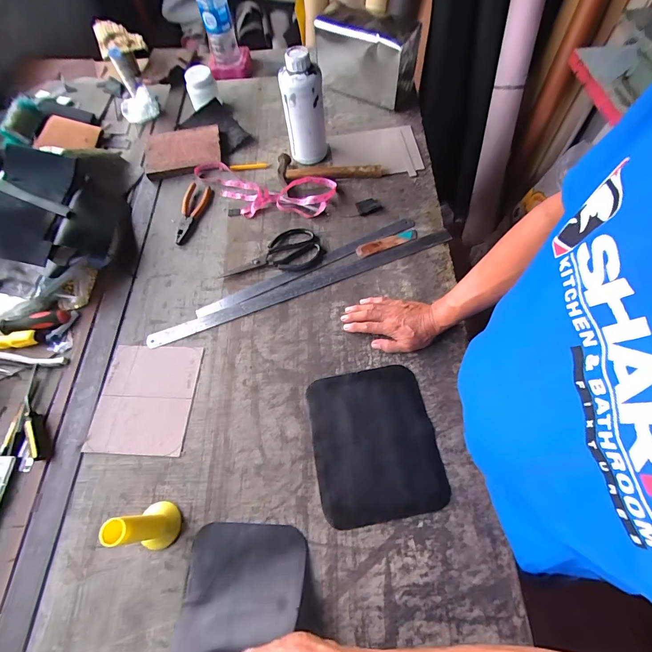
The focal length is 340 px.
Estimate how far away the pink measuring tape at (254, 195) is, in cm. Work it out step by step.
Edge pixels: (194, 173), (336, 193)
Physical span parallel to the image plane: about 32.3 cm
Apparent span = sqrt((336 - 194)^2 + (193 - 173)^2) = 143 px
Distance from the camera = focal length * physical span / apparent span = 340 * 32.3 / 143 = 76.8 cm
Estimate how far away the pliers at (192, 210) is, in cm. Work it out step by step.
Edge pixels: (207, 185), (177, 245)
Physical span parallel to the image plane: about 14.8 cm
Apparent span = sqrt((207 - 177)^2 + (245 - 185)^2) = 67 px
Distance from the camera = focal length * physical span / apparent span = 340 * 14.8 / 67 = 75.1 cm
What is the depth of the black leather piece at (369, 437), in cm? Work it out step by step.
Edge pixels: (359, 371), (390, 520)
Physical span parallel to the image plane: about 23.9 cm
Apparent span = sqrt((390 - 359)^2 + (520 - 371)^2) = 152 px
Distance from the camera = focal length * physical span / apparent span = 340 * 23.9 / 152 = 53.5 cm
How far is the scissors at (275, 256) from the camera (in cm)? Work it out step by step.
Edge pixels: (228, 272), (318, 263)
Physical span parallel to the image plane: about 18.6 cm
Apparent span = sqrt((318 - 228)^2 + (272 - 263)^2) = 90 px
Distance from the camera = focal length * physical span / apparent span = 340 * 18.6 / 90 = 70.3 cm
